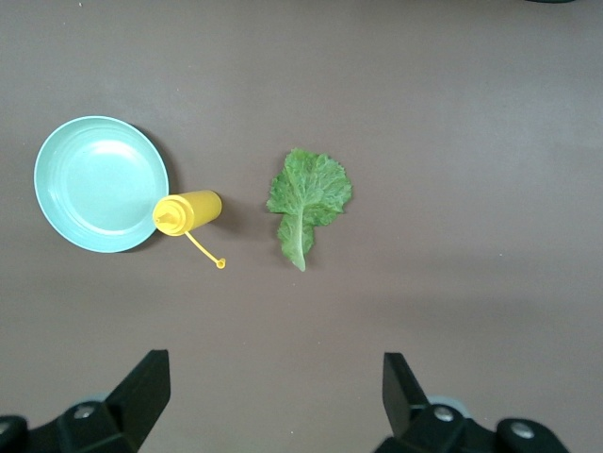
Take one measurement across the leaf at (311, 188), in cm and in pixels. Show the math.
Physical size ≈ 13.9 cm
Edges: (279, 238), (331, 158)
Size in pixels = √((331 − 279)² + (238 − 158)²) = 95 px
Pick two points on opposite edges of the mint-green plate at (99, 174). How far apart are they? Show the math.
Physical size ≈ 19.7 cm
Edges: (77, 244), (122, 122)
Size in pixels = √((122 − 77)² + (244 − 122)²) = 130 px
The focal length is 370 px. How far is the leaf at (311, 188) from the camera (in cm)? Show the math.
Depth = focal length × physical size ÷ size in pixels = 370 × 13.9 ÷ 95 = 54.1 cm
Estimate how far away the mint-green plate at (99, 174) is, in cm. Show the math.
Depth = focal length × physical size ÷ size in pixels = 370 × 19.7 ÷ 130 = 56.1 cm
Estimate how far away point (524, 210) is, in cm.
54.2
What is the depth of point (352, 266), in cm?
56.3
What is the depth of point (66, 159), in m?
0.538
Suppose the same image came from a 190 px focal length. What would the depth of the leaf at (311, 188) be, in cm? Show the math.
Depth = focal length × physical size ÷ size in pixels = 190 × 13.9 ÷ 95 = 27.8 cm
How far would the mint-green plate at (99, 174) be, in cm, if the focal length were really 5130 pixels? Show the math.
Depth = focal length × physical size ÷ size in pixels = 5130 × 19.7 ÷ 130 = 777.4 cm
